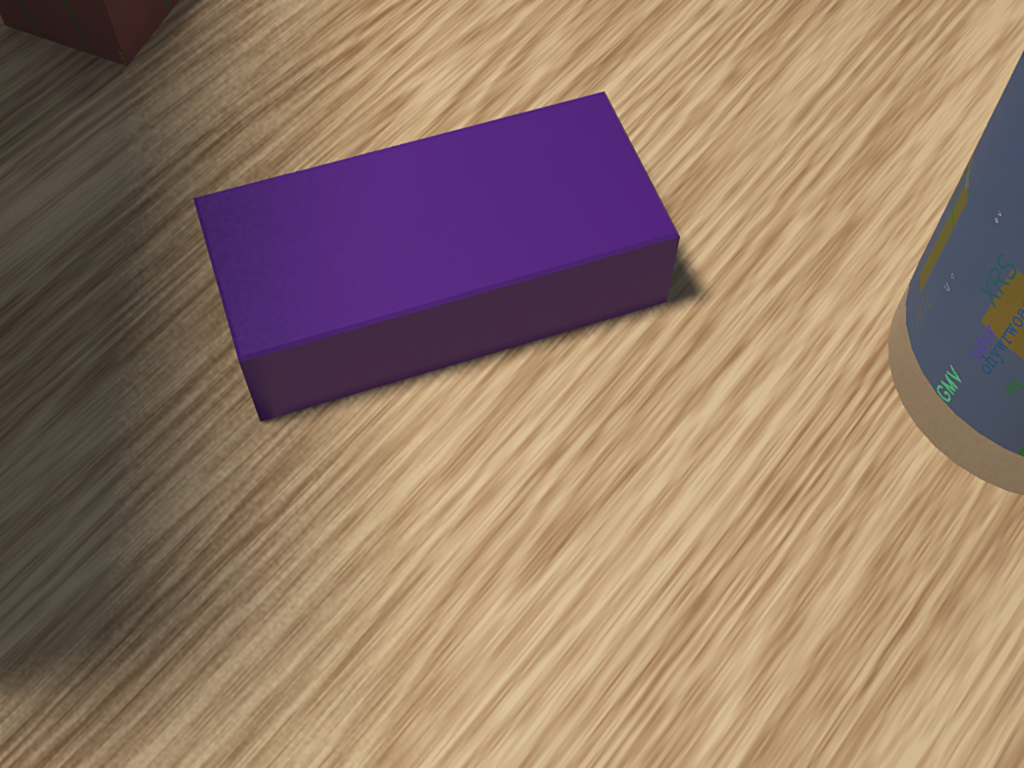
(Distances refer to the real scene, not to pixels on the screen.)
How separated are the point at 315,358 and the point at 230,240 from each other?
0.033 meters

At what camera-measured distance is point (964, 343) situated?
0.249 metres

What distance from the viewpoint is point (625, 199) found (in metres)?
0.276

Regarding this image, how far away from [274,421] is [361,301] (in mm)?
38

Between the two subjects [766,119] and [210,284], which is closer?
[210,284]

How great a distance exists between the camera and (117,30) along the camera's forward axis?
322mm

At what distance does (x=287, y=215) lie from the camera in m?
0.273

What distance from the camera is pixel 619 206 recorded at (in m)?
0.275

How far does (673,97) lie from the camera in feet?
1.076

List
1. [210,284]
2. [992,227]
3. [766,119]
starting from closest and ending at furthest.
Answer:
1. [992,227]
2. [210,284]
3. [766,119]

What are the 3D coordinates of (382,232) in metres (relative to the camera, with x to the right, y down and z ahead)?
(-0.028, -0.033, 0.271)

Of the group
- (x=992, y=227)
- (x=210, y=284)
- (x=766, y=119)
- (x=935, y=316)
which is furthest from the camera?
(x=766, y=119)

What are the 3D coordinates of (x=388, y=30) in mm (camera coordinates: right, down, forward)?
(-34, -97, 340)

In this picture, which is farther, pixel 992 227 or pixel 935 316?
pixel 935 316

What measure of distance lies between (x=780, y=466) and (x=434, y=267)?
0.088 metres

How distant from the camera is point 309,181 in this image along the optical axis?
0.278 m

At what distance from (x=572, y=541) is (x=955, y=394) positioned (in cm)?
8.6

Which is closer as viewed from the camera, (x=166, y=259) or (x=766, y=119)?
(x=166, y=259)

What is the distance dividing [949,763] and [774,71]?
0.603 ft

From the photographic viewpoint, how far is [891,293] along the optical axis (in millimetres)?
297

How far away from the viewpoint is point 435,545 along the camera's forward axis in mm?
263

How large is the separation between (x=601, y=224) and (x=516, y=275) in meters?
0.023

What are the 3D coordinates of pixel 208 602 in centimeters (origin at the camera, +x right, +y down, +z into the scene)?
(-6.3, 4.5, 25.7)
